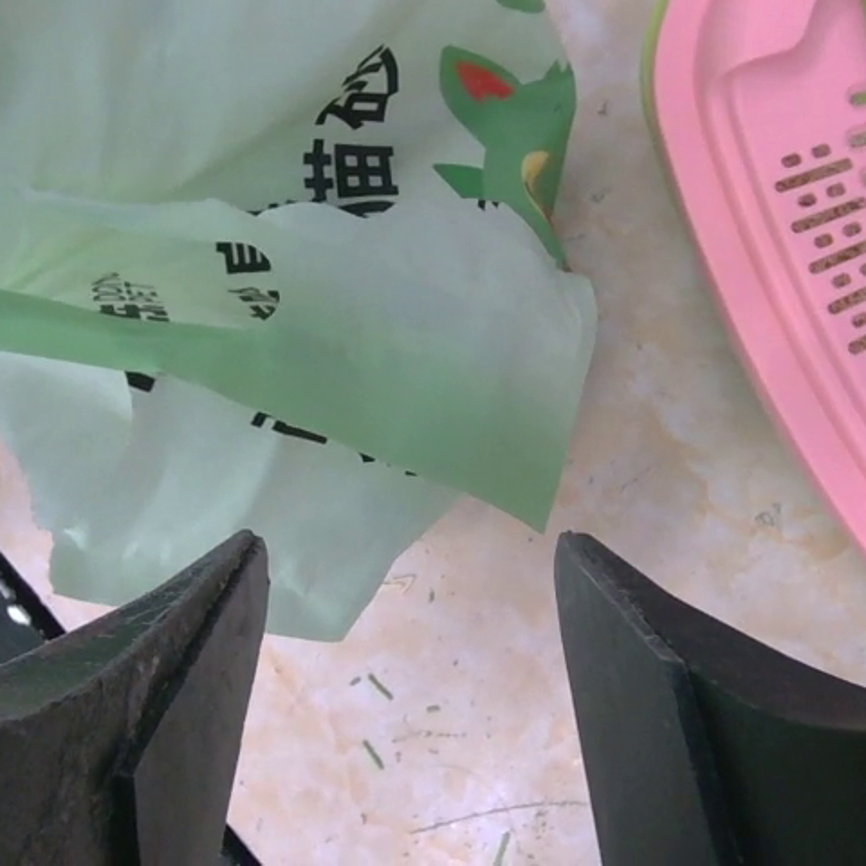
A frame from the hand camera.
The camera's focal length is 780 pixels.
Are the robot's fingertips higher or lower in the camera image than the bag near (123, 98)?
Lower.
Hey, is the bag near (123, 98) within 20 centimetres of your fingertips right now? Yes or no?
Yes.
